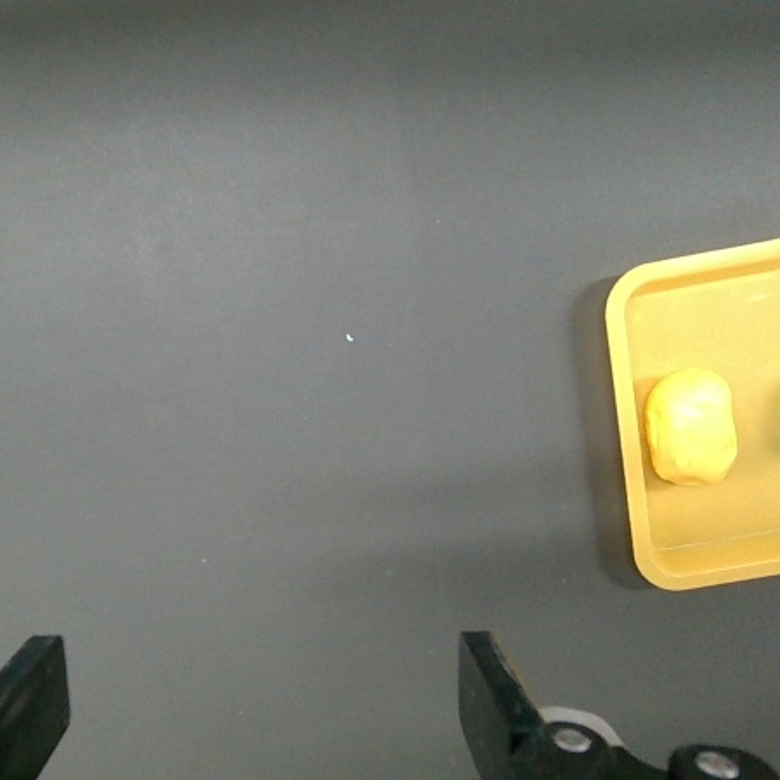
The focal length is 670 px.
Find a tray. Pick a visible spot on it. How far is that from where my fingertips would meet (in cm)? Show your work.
Where the fingertips would meet: at (264, 677), depth ~ 16.4 cm
Tray: at (758, 312), depth ~ 53.4 cm
Ahead = object depth - fingertip depth = 53.4 - 16.4 = 37.0 cm
Right of the fingertips ~ 37.2 cm
Down from the fingertips ~ -15.1 cm
Distance = sqrt(ahead**2 + right**2 + down**2) = sqrt(37.0**2 + 37.2**2 + (-15.1)**2) = 54.6 cm
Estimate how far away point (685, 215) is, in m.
0.527
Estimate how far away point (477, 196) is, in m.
0.530
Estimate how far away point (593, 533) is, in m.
0.566
